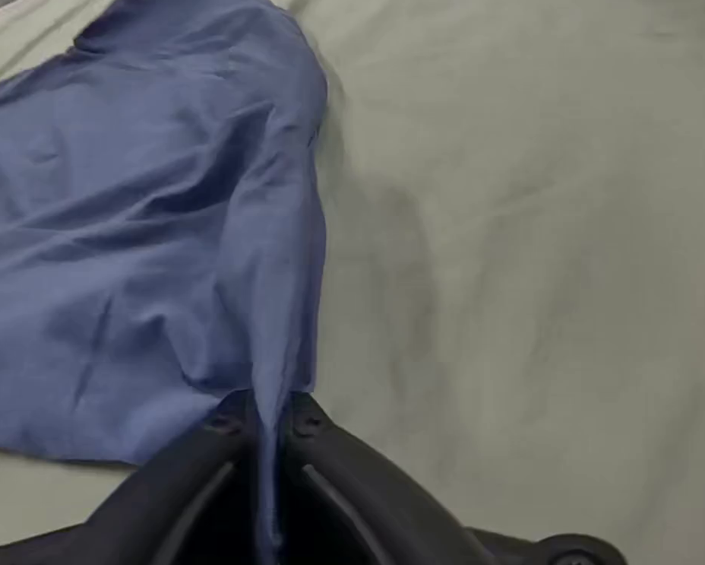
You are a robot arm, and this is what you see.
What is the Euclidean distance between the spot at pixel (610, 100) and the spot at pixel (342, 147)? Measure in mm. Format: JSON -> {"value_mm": 182}
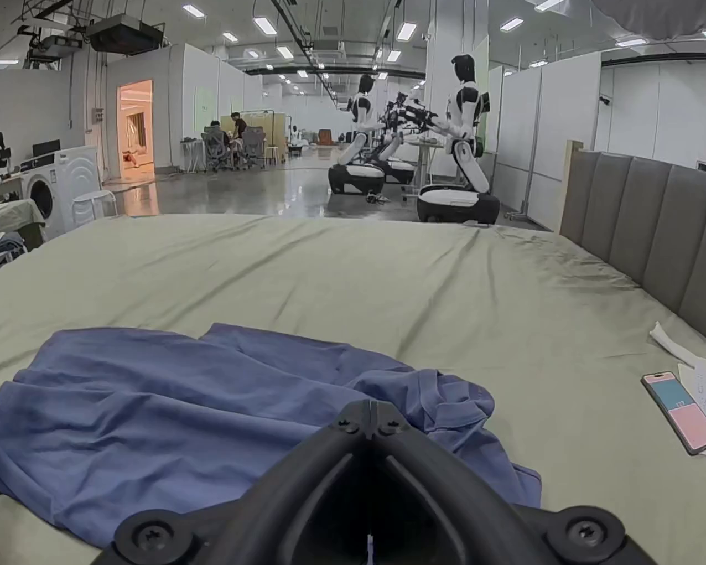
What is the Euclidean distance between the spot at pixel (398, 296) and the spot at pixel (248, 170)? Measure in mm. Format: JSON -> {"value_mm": 6887}
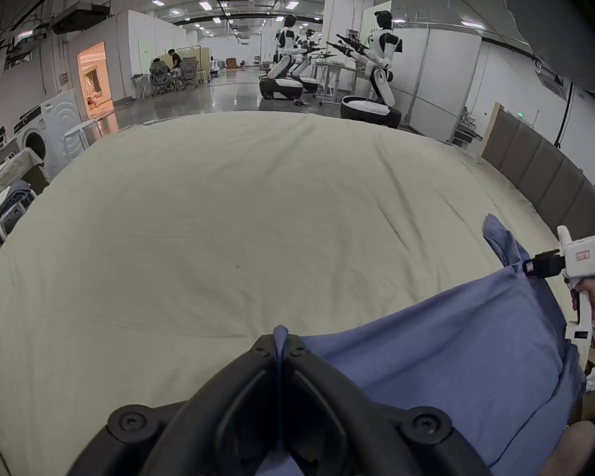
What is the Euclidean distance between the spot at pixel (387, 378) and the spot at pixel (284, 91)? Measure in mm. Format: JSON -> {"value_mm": 3816}
